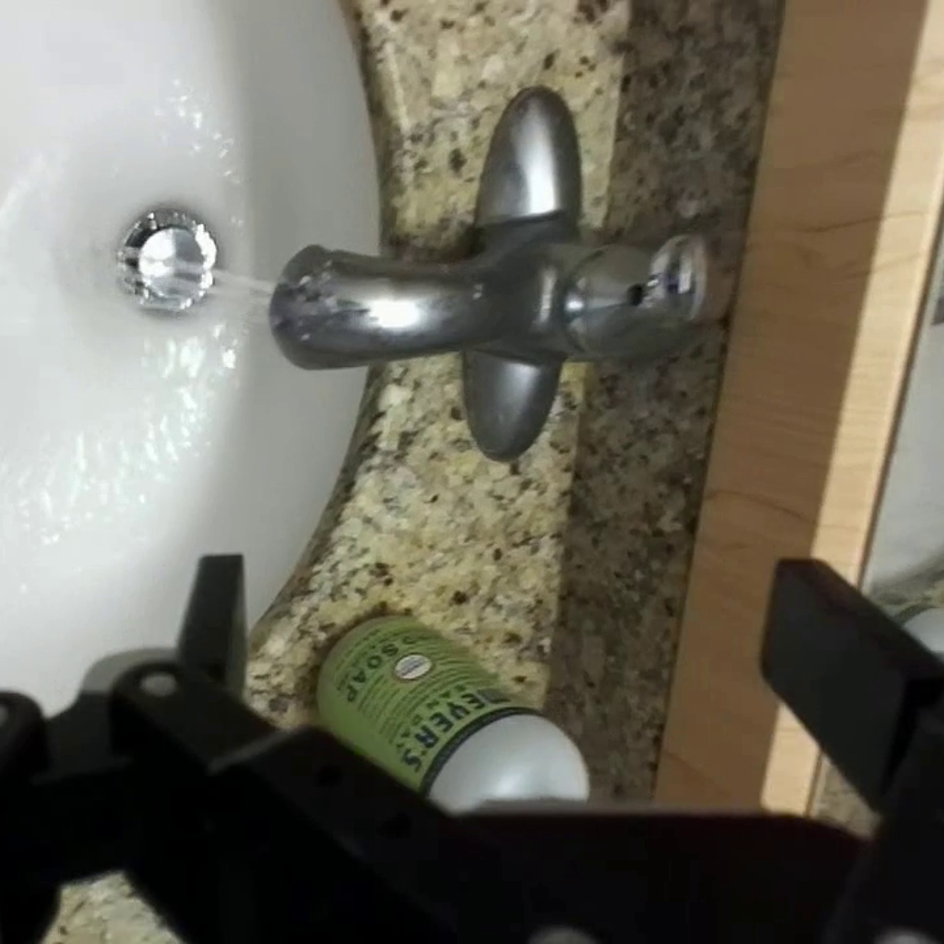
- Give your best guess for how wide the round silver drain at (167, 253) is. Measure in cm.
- 5.2 centimeters
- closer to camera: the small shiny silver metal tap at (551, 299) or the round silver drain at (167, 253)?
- The small shiny silver metal tap
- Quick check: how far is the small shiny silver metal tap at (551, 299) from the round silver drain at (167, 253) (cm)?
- 23.1 centimeters
